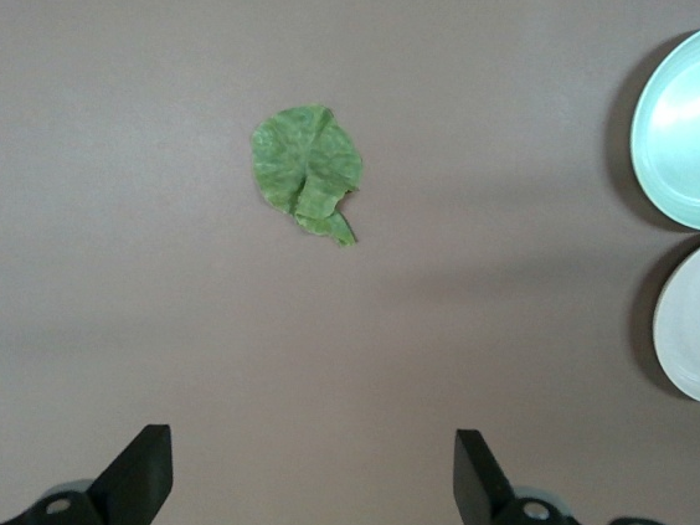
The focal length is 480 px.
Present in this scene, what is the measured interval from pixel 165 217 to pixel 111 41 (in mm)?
178

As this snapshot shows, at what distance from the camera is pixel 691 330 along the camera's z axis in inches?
20.22

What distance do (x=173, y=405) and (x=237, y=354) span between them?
99mm

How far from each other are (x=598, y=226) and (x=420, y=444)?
1.020 ft

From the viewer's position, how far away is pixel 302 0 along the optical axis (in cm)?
46.4

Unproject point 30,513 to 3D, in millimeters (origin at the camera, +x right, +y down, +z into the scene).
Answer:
(-70, 55, 103)

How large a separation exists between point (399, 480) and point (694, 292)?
38.4cm

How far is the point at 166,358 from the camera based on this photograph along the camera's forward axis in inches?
20.94

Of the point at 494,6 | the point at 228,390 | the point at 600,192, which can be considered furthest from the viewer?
the point at 228,390

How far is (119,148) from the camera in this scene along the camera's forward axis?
1.603 ft

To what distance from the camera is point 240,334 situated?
52.7cm

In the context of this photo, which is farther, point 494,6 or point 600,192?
point 600,192

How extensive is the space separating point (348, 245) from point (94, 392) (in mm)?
336

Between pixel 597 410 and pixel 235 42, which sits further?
pixel 597 410

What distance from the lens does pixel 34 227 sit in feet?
1.651

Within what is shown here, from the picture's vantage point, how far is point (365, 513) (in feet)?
1.870

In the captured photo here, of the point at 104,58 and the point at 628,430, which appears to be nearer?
the point at 104,58

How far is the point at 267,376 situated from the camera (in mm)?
537

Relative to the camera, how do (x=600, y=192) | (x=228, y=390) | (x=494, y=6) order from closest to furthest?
(x=494, y=6), (x=600, y=192), (x=228, y=390)

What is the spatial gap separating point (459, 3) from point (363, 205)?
0.215 metres

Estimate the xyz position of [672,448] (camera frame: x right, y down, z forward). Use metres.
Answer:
(0.374, 0.217, 0.555)

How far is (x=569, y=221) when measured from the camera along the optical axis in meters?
0.505

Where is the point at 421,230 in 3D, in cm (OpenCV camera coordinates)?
(7.5, -3.4, 50.6)
